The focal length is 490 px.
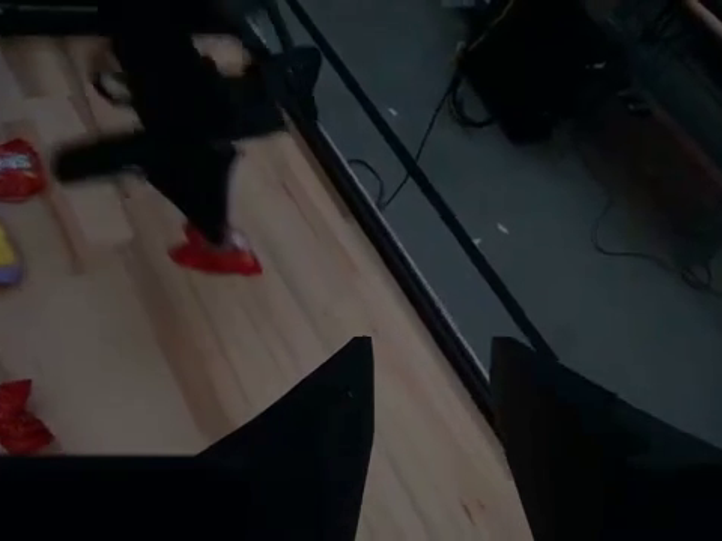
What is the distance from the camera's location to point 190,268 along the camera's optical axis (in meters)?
0.514

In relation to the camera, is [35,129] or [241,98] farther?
[35,129]

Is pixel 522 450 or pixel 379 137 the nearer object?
pixel 522 450

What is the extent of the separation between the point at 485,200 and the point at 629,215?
3.099 feet

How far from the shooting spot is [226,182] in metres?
0.415

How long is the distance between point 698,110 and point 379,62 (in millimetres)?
1618

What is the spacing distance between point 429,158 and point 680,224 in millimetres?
1557

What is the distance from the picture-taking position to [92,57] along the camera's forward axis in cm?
61.6

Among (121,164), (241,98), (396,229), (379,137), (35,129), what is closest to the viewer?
(121,164)

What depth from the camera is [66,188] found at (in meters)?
0.513

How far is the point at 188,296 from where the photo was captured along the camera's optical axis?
1.637 ft

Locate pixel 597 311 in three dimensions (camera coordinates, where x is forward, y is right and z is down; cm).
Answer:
(202.6, 101.3, 17.6)

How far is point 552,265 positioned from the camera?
6.794 ft

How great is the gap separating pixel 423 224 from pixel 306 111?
1.273 meters

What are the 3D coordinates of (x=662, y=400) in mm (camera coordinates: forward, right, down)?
(1896, 1223, 527)

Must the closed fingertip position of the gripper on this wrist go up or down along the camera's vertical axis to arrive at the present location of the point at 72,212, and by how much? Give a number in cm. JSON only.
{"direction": "up", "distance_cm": 7.7}

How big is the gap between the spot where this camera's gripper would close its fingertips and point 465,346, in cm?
48.2

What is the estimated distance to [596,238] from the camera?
229.5 cm

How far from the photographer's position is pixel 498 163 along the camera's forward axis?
2.321 m

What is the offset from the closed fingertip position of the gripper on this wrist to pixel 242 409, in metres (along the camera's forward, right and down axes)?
(0.351, -0.126, 0.110)

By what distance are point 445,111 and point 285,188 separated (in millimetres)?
1968

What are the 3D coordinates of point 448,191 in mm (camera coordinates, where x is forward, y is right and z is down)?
(2081, 380, -339)

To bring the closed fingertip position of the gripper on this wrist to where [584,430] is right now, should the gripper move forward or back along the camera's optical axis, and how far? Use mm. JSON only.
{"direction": "back", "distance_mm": 45}

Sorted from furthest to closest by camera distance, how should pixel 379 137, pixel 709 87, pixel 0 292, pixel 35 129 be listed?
pixel 709 87
pixel 379 137
pixel 35 129
pixel 0 292

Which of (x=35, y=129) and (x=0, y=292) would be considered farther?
(x=35, y=129)

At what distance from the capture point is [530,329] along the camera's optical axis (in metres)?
1.827

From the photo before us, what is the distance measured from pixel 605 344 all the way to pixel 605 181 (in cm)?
107.9
